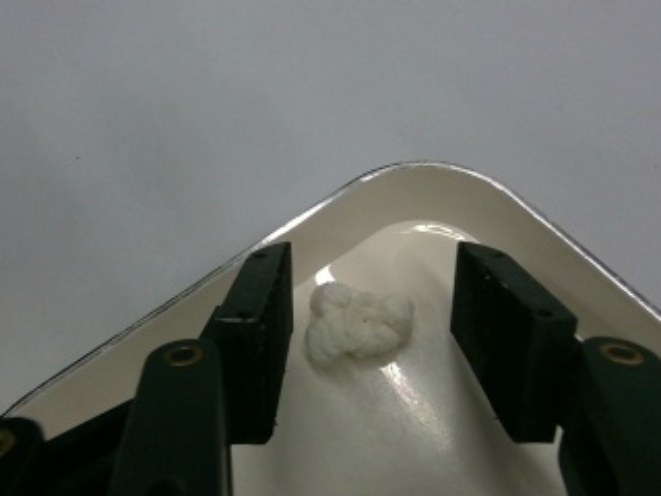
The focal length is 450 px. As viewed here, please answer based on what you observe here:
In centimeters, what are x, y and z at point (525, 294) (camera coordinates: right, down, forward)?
(3.1, 0.7, 7.2)

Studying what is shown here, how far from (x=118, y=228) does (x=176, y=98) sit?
0.188 feet

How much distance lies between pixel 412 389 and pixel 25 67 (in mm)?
200

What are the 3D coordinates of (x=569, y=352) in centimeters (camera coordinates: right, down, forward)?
(3.6, 1.6, 6.6)

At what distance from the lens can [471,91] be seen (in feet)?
0.504

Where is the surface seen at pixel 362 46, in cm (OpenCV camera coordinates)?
(1.2, -7.7, 17.1)

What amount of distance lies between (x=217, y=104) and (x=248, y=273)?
0.101 metres

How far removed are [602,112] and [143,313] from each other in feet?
0.507

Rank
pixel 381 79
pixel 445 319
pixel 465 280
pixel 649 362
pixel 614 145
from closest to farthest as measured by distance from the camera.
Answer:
pixel 649 362
pixel 465 280
pixel 445 319
pixel 614 145
pixel 381 79

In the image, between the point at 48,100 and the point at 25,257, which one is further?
the point at 48,100

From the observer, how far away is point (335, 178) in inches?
5.58

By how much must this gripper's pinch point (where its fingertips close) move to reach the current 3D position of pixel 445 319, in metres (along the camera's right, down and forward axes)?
(0.019, 0.010, 0.002)

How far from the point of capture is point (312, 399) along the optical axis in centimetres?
10.8

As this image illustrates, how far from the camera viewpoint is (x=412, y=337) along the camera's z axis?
0.368 feet

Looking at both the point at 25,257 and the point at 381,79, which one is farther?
the point at 381,79

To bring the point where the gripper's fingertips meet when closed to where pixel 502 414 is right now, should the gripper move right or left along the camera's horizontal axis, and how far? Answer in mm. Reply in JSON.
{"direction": "right", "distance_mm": 19}

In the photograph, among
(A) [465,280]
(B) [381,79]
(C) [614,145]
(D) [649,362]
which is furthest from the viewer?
(B) [381,79]

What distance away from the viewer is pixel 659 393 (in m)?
0.056

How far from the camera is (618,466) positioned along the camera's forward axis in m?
0.050

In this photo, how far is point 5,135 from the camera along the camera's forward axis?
0.550ft

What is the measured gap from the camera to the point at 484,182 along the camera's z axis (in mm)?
112

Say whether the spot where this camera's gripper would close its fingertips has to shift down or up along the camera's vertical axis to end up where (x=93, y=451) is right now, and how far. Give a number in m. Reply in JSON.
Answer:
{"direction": "down", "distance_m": 0.020}

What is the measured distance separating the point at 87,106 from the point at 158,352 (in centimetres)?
14.2

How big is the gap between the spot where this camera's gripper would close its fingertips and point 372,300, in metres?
0.007

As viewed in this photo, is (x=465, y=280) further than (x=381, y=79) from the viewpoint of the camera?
No

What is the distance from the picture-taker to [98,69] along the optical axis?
18.2 cm

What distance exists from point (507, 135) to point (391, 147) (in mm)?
37
